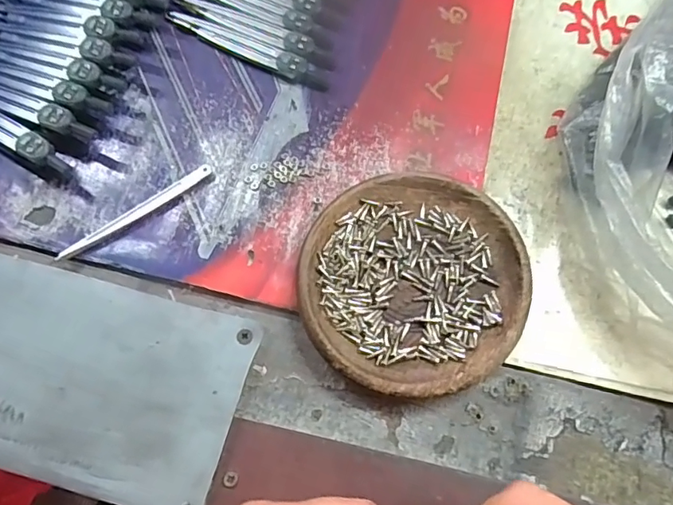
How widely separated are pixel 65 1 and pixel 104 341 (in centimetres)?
20.6

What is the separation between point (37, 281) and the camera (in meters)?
0.26

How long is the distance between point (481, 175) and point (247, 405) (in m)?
0.18

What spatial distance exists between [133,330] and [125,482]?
0.226 ft

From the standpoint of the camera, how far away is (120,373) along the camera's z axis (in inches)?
9.88

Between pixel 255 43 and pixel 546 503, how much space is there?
0.921ft

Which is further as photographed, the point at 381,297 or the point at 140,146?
the point at 140,146

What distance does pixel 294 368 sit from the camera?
0.26 meters

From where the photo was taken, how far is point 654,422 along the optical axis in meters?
0.26

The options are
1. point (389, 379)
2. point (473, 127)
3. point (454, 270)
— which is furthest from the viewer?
point (473, 127)

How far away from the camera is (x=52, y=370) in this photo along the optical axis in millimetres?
250

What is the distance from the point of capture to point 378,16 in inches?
12.98

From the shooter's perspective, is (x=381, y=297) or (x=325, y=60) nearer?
(x=381, y=297)

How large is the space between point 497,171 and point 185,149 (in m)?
0.18

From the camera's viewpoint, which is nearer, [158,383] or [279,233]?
[158,383]

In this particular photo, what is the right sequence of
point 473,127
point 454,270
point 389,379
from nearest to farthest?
1. point 389,379
2. point 454,270
3. point 473,127

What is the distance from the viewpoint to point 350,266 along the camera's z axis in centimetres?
26.7

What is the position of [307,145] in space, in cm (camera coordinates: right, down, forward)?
(-1.7, -6.2, 30.2)

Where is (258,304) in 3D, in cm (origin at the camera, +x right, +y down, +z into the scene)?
(-4.1, 2.7, 27.2)

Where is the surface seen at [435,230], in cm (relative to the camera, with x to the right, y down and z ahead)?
(5.3, -1.2, 27.7)

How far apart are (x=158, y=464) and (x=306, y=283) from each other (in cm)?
10.8

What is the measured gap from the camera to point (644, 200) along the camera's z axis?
0.836ft

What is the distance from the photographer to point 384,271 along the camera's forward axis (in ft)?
0.89
